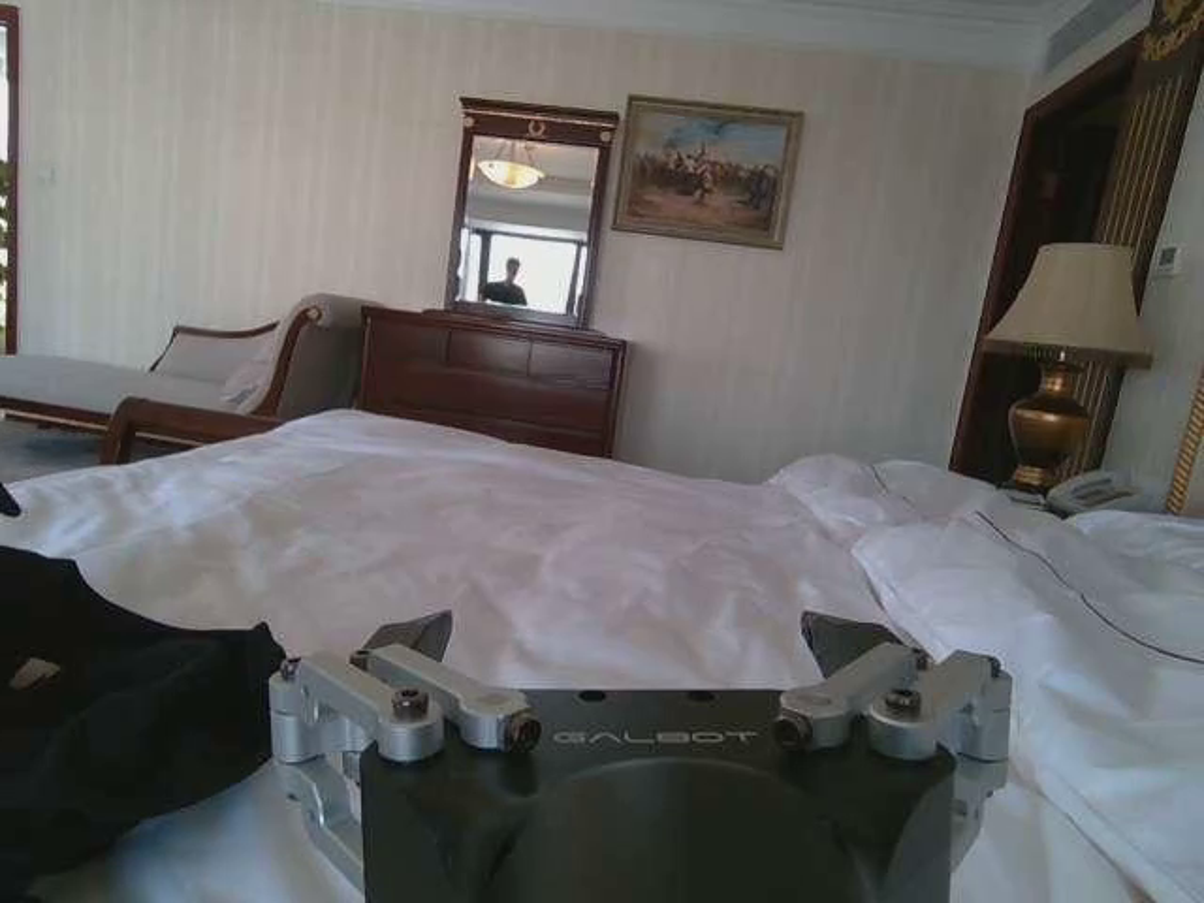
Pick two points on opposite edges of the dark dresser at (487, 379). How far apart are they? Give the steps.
True span ~ 112.0 cm
Endpoints: (364, 362), (618, 397)
Span in the image = sqrt((618 - 364)**2 + (397 - 362)**2) = 256 px
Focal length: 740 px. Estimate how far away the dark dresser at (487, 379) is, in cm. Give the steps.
Depth = focal length * true span / span in the image = 740 * 112.0 / 256 = 323.8 cm
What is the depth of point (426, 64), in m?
3.466
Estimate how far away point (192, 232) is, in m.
3.713
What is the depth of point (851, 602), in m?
0.860
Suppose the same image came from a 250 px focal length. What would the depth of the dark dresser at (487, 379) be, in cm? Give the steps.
Depth = focal length * true span / span in the image = 250 * 112.0 / 256 = 109.4 cm
